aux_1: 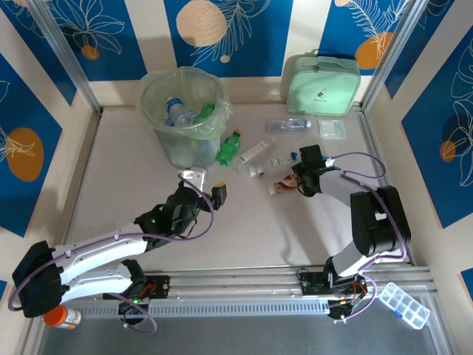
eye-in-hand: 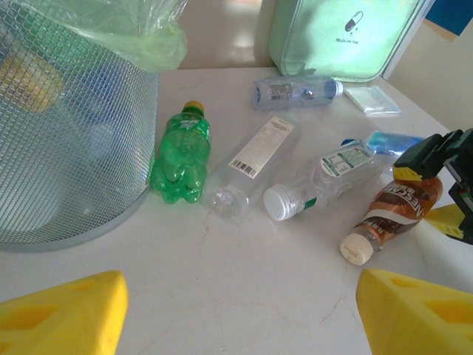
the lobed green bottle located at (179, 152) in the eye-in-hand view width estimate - 56 mm
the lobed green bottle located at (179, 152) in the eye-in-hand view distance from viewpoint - 322 mm
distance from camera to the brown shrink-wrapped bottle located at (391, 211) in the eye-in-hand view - 330 mm
